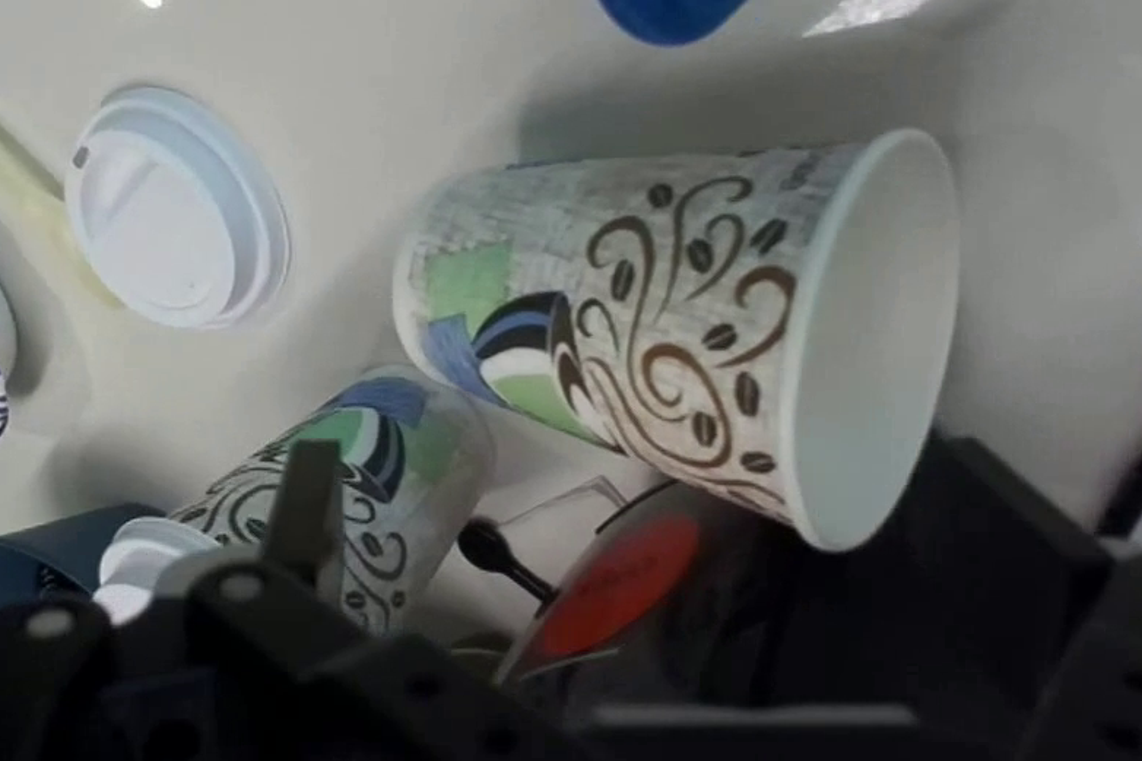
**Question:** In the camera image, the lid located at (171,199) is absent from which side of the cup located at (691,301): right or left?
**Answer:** right

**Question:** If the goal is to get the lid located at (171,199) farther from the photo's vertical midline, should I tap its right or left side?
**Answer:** right

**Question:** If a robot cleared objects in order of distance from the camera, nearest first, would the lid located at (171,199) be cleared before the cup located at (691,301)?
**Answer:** no

